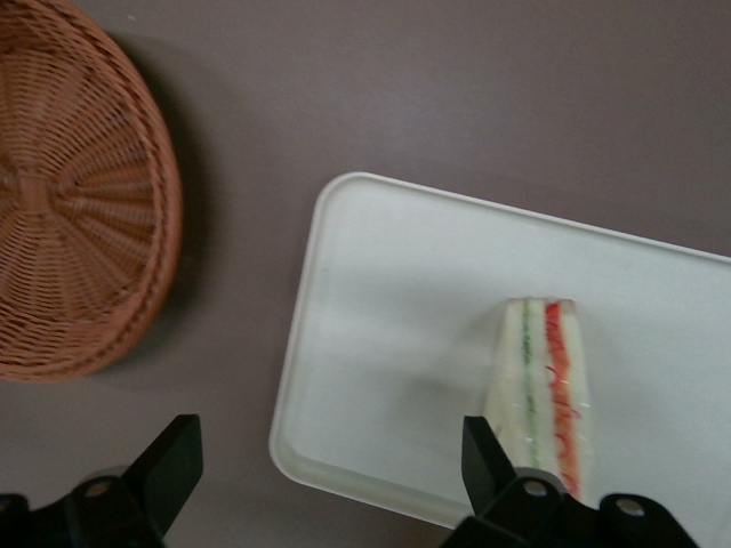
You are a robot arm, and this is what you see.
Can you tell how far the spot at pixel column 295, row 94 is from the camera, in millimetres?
329mm
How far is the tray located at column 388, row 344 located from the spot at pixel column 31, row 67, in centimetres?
35.1cm
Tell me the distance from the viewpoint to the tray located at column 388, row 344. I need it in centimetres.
35.3cm
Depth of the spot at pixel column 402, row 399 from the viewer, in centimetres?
36.0cm
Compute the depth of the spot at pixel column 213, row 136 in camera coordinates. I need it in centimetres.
34.3cm
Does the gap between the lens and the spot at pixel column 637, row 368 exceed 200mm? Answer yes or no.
Yes
